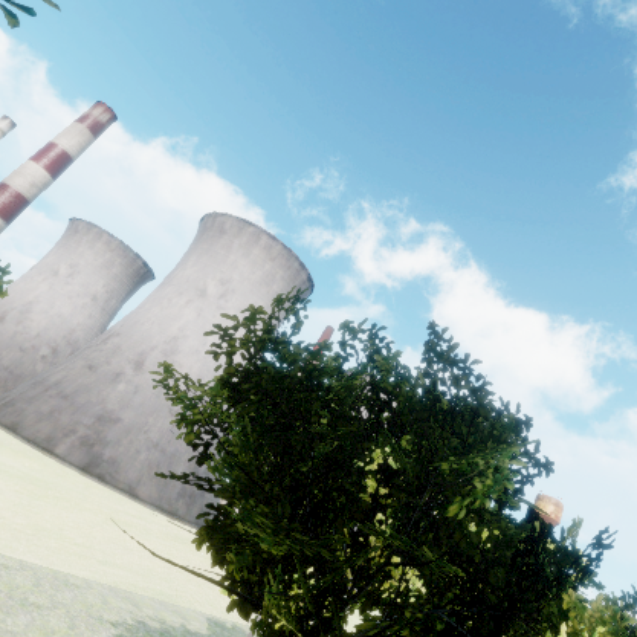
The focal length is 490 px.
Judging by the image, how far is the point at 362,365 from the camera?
31.9 ft

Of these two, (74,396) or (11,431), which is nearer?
(11,431)

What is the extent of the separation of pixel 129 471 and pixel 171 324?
22.2m

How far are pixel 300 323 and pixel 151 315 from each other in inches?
2933

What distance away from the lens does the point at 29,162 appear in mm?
61545

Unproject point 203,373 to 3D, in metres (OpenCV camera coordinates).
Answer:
(-16.70, 8.11, 76.90)

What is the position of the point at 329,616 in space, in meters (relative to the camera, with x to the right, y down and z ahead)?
(0.26, 5.28, 9.03)

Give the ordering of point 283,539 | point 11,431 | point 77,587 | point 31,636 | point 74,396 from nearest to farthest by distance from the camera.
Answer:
point 283,539
point 31,636
point 77,587
point 11,431
point 74,396

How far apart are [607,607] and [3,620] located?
17371 millimetres

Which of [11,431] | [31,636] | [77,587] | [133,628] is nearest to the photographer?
[31,636]

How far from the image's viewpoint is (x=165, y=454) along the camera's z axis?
6949 centimetres

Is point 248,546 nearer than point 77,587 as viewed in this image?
Yes

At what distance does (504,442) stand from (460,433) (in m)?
1.00

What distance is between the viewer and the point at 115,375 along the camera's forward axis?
237 feet

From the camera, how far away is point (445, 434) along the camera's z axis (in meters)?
8.56

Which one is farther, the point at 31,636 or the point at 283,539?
the point at 31,636

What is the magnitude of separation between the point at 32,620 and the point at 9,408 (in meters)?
61.3

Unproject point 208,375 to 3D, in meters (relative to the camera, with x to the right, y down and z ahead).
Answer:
(-16.13, 8.41, 77.41)

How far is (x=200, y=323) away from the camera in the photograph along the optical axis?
79342 mm

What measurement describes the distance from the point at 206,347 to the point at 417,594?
71796 millimetres

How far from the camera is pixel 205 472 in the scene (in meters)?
74.6

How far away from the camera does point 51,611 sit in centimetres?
1740

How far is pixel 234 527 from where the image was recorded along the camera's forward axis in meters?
10.1
